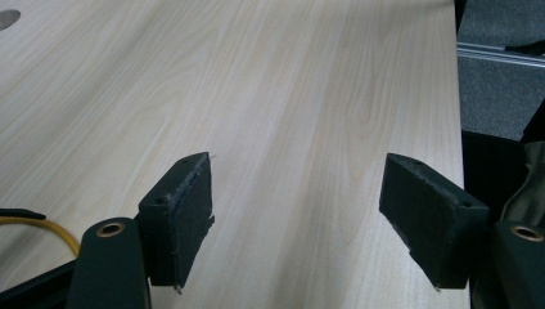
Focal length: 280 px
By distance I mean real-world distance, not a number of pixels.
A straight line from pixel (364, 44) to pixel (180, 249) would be 10.3 inches long.
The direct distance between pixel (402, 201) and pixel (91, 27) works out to 14.7 inches.
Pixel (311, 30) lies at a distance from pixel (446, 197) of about 10.1 inches.
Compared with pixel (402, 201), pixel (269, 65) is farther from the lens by 6.8 inches.
